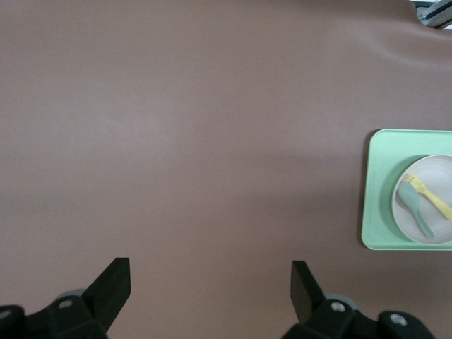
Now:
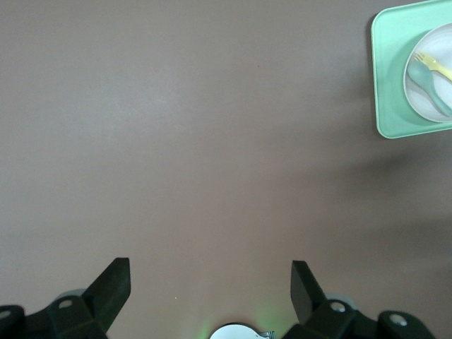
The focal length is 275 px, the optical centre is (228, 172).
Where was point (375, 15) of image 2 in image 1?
[376, 131]
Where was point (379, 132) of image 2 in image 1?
[362, 240]
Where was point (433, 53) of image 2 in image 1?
[422, 177]
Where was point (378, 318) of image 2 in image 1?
on the gripper
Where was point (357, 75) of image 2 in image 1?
[351, 181]
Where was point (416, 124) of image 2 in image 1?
[398, 238]
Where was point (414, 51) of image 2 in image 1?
[406, 172]
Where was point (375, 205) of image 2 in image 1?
hidden
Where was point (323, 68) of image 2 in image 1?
[320, 168]
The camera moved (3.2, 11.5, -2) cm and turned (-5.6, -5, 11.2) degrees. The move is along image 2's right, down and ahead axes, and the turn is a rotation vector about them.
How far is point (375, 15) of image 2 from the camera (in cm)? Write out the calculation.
In image 1: (376, 131)
Lens distortion: small
Without the rotation = (376, 131) rotated by (5.6, 5, -11.2) degrees = (398, 67)
Shift in y = 67 - 15 = 52 px
Pixels from centre = 67 - 172 = -105 px
Depth = (focal length * move down - pixels from centre * move ahead) / shift = (275 * 11.5 - (-105) * (-2)) / 52 = (3162.5 - 210) / 52 = 2952.5 / 52 = 56.8 cm
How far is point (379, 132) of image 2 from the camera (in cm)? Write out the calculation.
In image 1: (362, 240)
Lens distortion: small
Without the rotation = (362, 240) rotated by (5.6, 5, -11.2) degrees = (399, 184)
Shift in y = 184 - 132 = 52 px
Pixels from centre = 184 - 172 = 12 px
Depth = (focal length * move down - pixels from centre * move ahead) / shift = (275 * 11.5 - 12 * (-2)) / 52 = (3162.5 - (-24)) / 52 = 3186.5 / 52 = 61.3 cm
